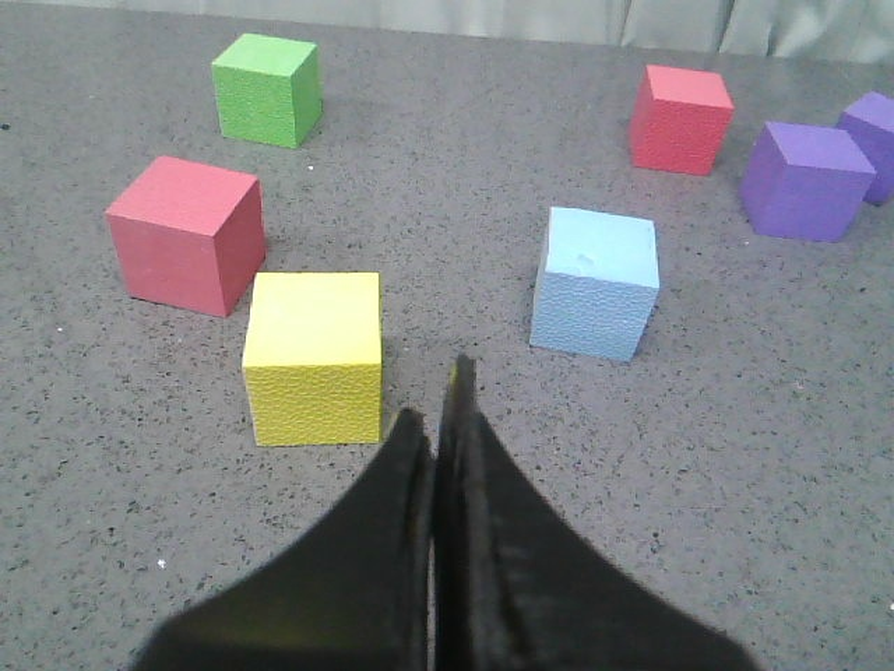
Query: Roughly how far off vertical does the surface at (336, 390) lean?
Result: 1 deg.
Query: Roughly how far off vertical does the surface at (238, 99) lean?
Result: 1 deg.
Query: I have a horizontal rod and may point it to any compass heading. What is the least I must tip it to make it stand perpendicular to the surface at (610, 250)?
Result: 88 deg.
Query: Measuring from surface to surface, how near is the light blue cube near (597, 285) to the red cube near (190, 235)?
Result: 16.5cm.
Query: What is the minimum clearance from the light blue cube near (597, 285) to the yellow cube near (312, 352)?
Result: 8.6cm.
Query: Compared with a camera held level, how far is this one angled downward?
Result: 45 deg.
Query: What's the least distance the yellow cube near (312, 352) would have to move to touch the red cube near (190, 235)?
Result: 4.2cm.
